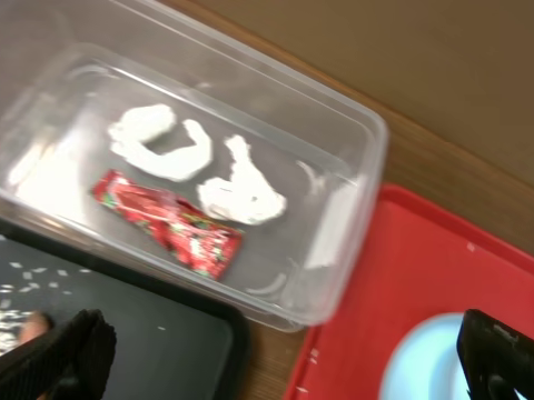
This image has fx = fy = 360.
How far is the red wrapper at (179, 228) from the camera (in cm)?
32.0
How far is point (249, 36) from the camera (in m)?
0.438
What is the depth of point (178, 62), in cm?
34.2
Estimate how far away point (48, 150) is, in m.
0.328
